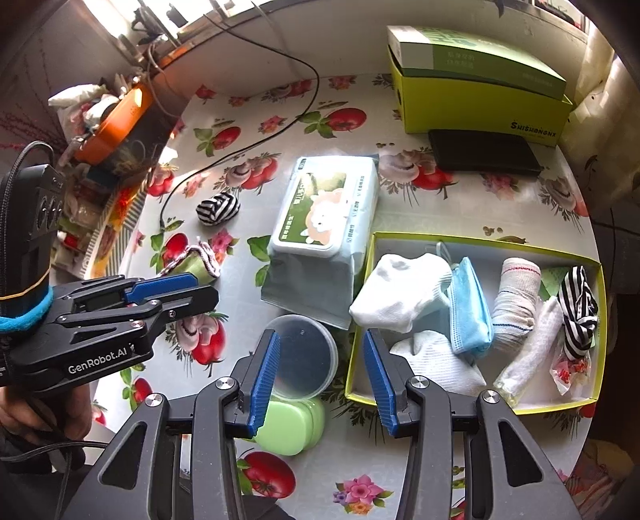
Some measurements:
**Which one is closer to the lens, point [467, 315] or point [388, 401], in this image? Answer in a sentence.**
Point [388, 401] is closest.

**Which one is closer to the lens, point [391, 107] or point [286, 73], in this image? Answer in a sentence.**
Point [391, 107] is closest.

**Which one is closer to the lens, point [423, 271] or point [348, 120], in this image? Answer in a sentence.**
Point [423, 271] is closest.

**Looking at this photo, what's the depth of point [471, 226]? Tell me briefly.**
0.231 m.

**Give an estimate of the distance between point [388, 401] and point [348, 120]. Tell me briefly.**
Around 0.390 m, point to point.

